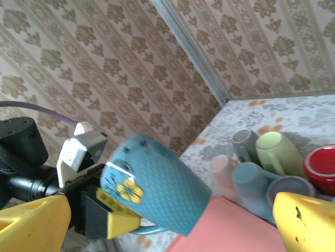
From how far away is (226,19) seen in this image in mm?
685

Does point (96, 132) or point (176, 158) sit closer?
point (176, 158)

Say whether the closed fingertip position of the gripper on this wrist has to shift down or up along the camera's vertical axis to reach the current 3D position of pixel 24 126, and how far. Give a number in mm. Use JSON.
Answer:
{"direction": "up", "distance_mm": 34}

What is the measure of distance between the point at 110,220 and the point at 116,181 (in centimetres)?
5.7

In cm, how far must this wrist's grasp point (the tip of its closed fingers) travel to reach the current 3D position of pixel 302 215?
5.2

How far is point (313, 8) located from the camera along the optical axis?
1.617 ft

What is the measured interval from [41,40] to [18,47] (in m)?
0.067

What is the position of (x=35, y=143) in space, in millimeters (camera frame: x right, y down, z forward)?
(-175, 24, 264)

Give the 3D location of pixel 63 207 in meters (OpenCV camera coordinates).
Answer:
(-0.047, 0.036, 0.089)

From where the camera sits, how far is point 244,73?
2.638 feet

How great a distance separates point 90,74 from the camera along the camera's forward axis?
722 mm

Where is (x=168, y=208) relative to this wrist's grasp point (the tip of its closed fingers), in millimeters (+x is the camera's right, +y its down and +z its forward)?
(-1, 43, 103)

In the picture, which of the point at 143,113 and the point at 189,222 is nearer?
the point at 189,222

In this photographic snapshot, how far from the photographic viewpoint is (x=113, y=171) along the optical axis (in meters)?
0.205

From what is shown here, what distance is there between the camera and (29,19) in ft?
2.058

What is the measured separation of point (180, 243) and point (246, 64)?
0.636 metres

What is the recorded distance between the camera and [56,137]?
0.686 metres

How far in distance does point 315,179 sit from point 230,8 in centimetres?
55.7

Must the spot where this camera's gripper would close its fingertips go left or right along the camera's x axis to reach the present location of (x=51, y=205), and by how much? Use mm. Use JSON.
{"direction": "left", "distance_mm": 48}

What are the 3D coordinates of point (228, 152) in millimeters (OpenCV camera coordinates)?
(192, 85, 656)

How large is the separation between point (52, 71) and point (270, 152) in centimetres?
68.5

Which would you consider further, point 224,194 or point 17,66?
point 17,66

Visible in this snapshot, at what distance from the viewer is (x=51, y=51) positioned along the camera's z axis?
66.1 centimetres

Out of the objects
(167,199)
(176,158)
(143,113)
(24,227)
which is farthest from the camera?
(143,113)

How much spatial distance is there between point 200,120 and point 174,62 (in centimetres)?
28.7

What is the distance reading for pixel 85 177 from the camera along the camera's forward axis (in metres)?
0.268

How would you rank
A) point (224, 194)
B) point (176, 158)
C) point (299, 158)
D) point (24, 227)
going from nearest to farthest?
point (24, 227) → point (176, 158) → point (299, 158) → point (224, 194)
